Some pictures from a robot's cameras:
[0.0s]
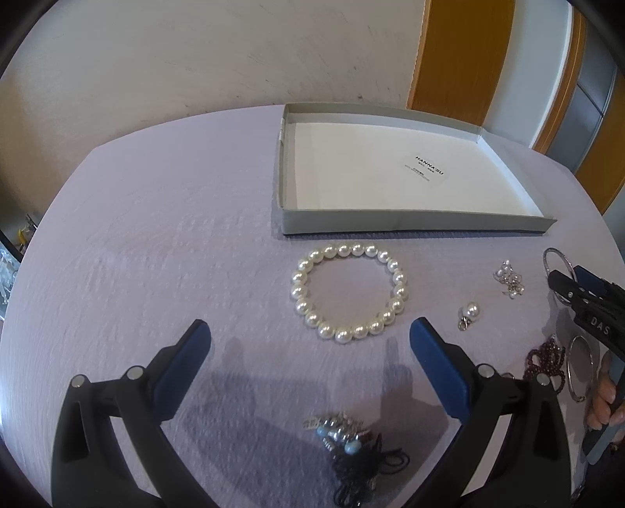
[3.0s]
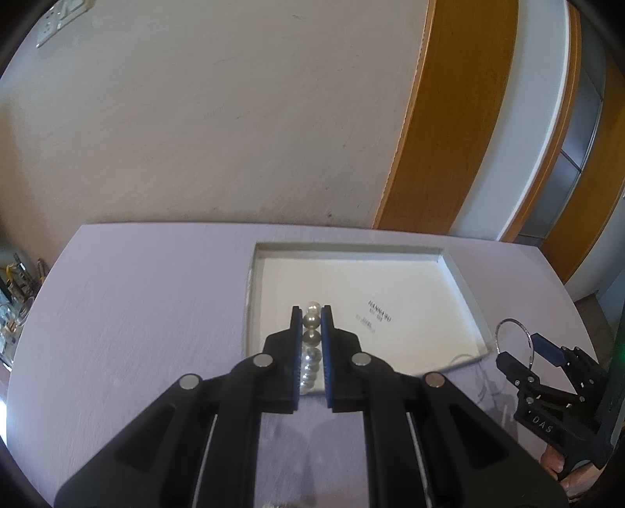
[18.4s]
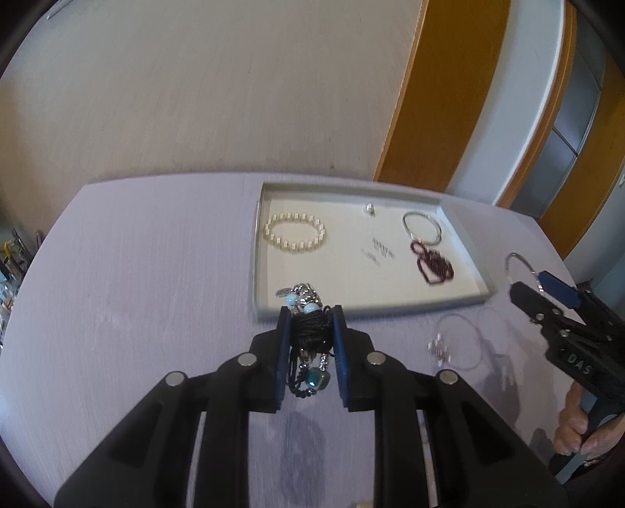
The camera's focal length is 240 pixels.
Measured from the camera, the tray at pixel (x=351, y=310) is 0.21 metres away.
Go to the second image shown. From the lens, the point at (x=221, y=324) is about 0.25 metres away.
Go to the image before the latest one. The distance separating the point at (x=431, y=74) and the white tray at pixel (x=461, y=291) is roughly 0.32 metres.
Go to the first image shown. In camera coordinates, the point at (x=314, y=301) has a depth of 0.14 metres.
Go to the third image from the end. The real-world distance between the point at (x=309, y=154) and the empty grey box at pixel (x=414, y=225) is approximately 0.13 metres.
